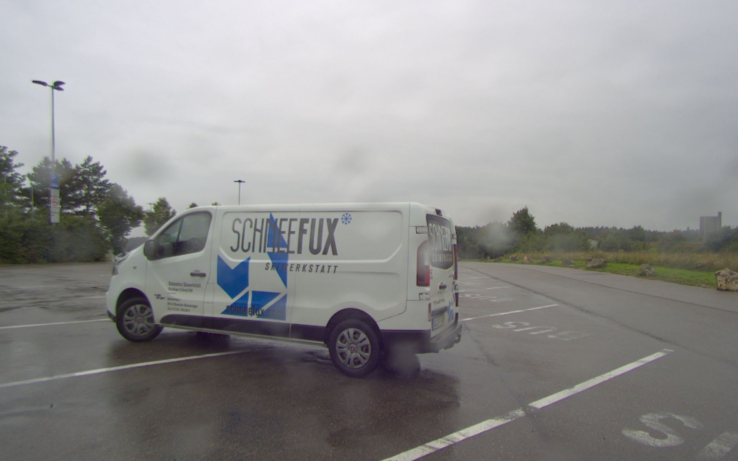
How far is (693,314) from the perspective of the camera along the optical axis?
383 inches

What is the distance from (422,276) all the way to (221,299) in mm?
2733

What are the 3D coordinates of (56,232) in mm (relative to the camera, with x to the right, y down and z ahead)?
(-18618, 135, 26314)

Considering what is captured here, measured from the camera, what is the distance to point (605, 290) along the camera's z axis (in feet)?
45.7

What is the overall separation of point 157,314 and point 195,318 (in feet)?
3.07

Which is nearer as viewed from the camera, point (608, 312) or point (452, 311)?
point (452, 311)

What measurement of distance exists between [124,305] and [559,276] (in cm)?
1800

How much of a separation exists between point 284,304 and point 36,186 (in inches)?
2229

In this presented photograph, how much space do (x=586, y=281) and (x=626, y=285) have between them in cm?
155

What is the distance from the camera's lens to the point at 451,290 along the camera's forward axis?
16.5 ft

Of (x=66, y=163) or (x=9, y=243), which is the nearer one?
(x=9, y=243)

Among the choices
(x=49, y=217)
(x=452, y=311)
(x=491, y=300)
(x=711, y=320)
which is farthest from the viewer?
(x=49, y=217)

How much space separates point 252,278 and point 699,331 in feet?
25.3

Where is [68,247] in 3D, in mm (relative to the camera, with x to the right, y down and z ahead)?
(-19518, 1036, 28617)

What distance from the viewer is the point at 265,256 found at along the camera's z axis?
5.52 m

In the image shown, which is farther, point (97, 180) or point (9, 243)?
point (97, 180)

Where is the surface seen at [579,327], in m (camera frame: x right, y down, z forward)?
(3.89, 1.73, 8.27)

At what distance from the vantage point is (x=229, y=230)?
5.82m

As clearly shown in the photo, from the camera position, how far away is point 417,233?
4781 millimetres

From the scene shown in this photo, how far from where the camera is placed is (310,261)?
5.22m

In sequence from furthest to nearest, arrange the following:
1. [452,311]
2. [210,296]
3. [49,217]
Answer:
[49,217]
[210,296]
[452,311]

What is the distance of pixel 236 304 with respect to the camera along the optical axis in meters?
5.69

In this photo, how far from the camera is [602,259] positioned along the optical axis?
26.1m
